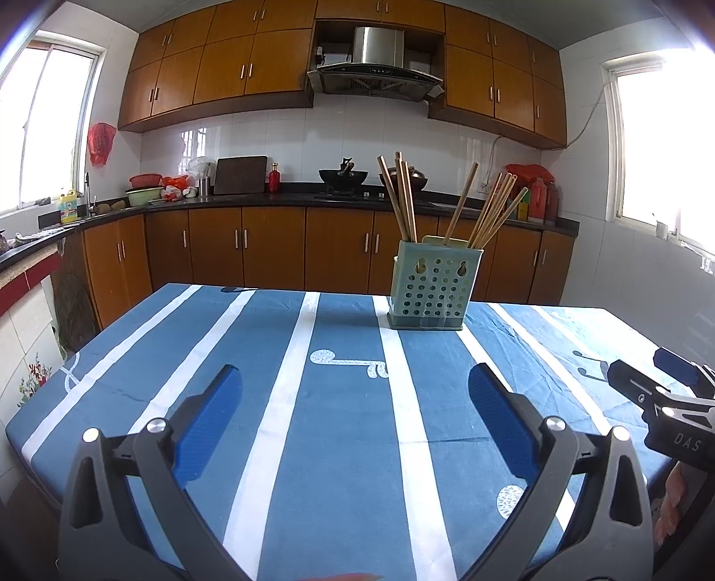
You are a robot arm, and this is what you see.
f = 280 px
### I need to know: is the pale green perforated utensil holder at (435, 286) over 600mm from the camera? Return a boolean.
False

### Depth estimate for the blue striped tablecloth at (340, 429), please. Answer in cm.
23.6cm.

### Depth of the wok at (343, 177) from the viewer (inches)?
59.9in.

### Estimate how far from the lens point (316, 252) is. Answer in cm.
152.9cm.

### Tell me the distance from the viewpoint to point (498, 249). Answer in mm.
1559mm.

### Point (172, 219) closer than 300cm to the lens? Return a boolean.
True

